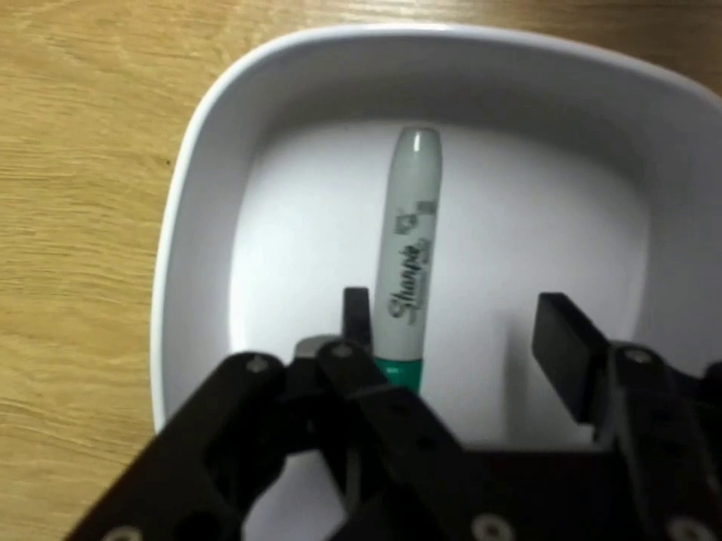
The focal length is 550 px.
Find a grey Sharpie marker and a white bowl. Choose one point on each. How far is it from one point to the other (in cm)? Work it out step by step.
Grey Sharpie marker: pixel (409, 241), depth ≈ 20.2 cm
White bowl: pixel (198, 225), depth ≈ 19.4 cm
Offset in the image plane ≈ 7.5 cm
Depth offset = 20.2 - 19.4 = 0.8 cm
Straight-line distance = √(offset in the image plane² + depth offset²) = √(7.5² + 0.8²) = 7.5 cm
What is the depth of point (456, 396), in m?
0.22
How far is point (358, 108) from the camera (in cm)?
20.4
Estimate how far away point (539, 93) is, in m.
0.18
